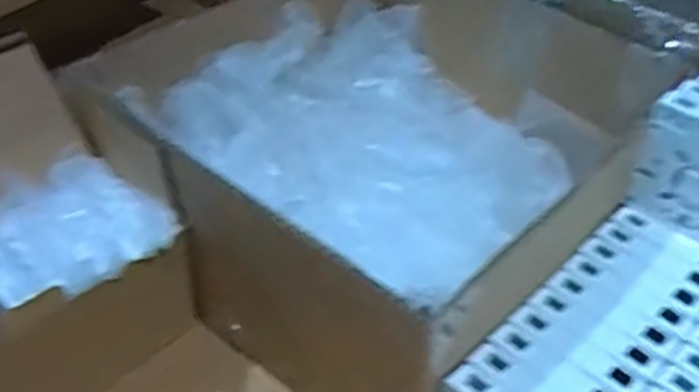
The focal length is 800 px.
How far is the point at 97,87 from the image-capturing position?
20.62 inches

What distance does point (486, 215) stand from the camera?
1.863ft

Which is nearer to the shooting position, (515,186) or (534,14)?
(515,186)

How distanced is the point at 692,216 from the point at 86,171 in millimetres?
403

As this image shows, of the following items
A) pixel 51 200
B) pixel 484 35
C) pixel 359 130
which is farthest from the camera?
pixel 484 35

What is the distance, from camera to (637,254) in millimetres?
530

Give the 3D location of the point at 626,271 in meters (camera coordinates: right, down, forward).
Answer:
(0.183, 0.050, 0.518)

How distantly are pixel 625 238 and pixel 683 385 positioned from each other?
121 millimetres

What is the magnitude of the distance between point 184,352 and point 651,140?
343 mm

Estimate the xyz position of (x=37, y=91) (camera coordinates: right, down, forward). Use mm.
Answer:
(-200, -67, 521)

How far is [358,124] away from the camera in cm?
63.0

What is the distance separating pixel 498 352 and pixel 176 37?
318 mm

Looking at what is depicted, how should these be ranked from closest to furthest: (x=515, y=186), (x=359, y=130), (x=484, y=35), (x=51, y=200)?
(x=51, y=200)
(x=515, y=186)
(x=359, y=130)
(x=484, y=35)

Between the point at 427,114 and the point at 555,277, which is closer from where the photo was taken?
the point at 555,277

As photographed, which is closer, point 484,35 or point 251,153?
point 251,153

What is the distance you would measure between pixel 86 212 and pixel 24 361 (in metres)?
0.103

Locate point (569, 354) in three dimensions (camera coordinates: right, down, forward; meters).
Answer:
(0.129, 0.093, 0.460)

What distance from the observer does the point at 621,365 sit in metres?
0.457

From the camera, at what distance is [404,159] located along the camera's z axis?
60.6 centimetres

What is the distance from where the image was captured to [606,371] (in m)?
0.453

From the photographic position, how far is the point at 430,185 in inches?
22.78

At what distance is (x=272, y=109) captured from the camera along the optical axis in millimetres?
601

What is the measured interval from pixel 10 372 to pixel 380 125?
0.320 meters
